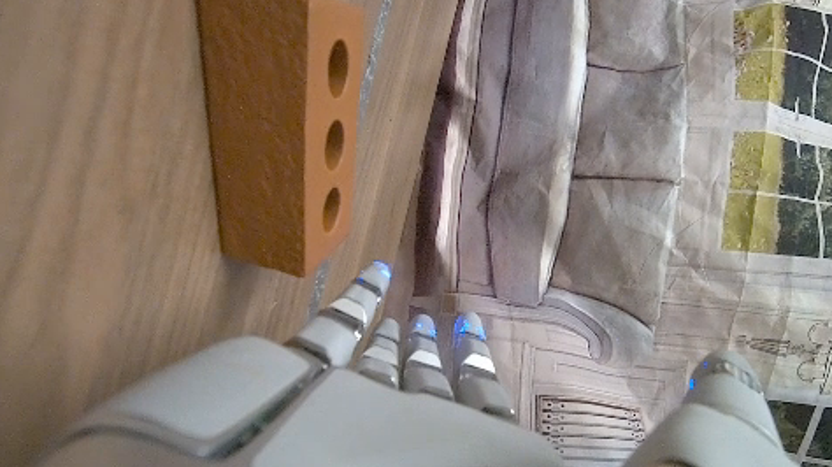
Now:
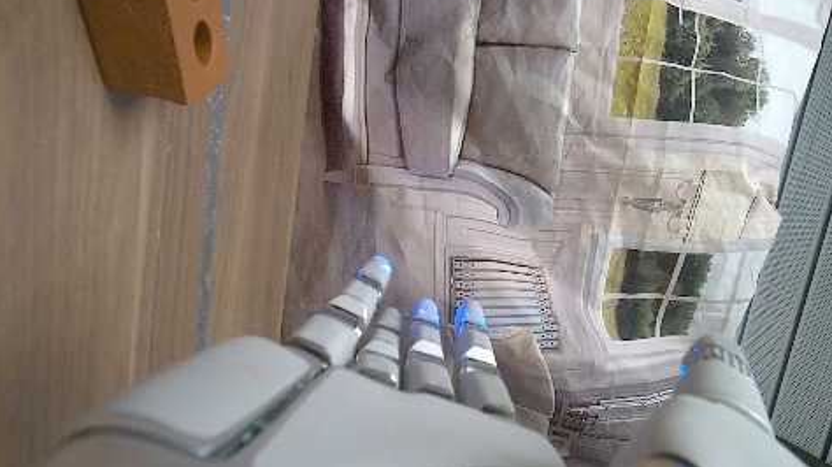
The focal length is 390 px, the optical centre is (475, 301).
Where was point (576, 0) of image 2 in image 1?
[679, 137]
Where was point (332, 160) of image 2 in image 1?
[420, 285]
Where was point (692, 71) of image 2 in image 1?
[817, 203]
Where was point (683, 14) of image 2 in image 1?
[801, 148]
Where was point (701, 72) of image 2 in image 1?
[827, 205]
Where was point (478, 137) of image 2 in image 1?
[569, 265]
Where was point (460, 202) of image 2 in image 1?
[550, 334]
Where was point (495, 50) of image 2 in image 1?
[592, 182]
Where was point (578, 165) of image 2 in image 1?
[683, 299]
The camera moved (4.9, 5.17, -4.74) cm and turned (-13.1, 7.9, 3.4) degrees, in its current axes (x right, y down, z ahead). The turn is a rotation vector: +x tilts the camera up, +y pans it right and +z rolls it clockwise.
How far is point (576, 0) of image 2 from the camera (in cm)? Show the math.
Same point in image 1: (679, 137)
Lens distortion: small, but non-square pixels can throw off triangulation
Depth by eye ≈ 55.7 cm
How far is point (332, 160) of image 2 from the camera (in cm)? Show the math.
Same point in image 1: (420, 285)
Lens distortion: small, but non-square pixels can throw off triangulation
Depth by eye ≈ 54.9 cm
